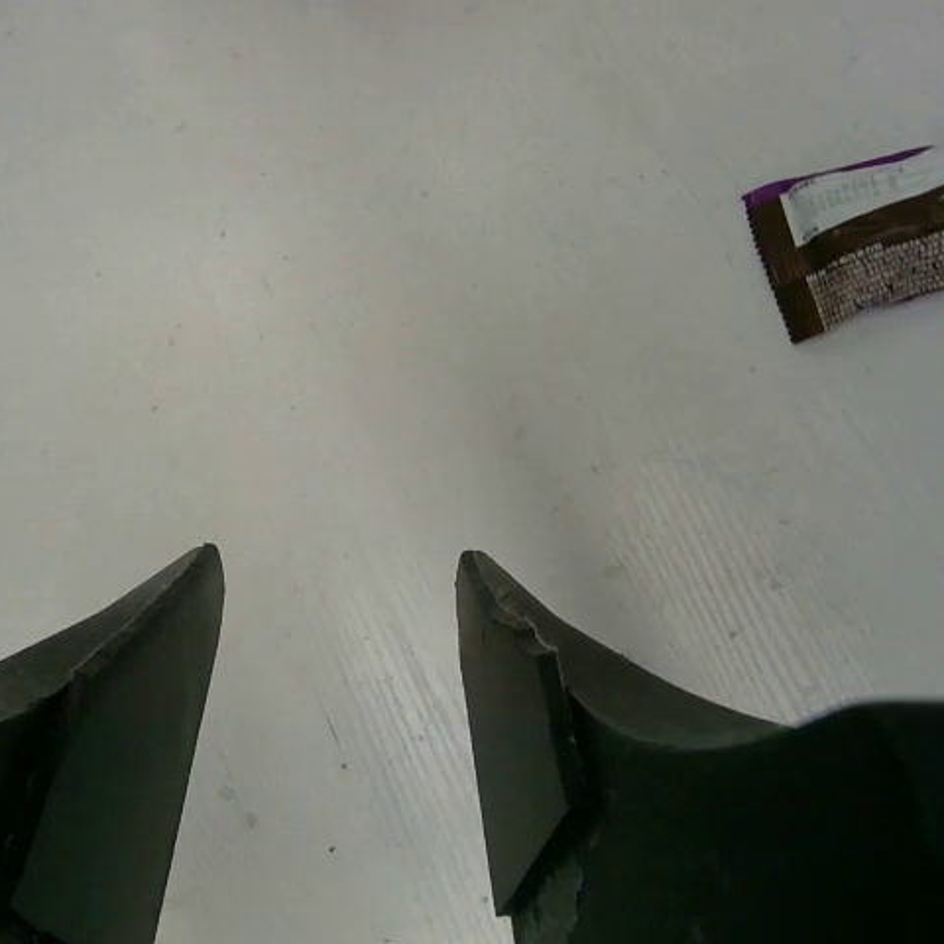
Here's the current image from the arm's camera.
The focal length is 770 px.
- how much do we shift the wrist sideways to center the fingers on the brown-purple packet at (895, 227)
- Right by 18.5cm.
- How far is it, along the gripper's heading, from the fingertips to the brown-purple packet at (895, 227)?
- 15.3cm.
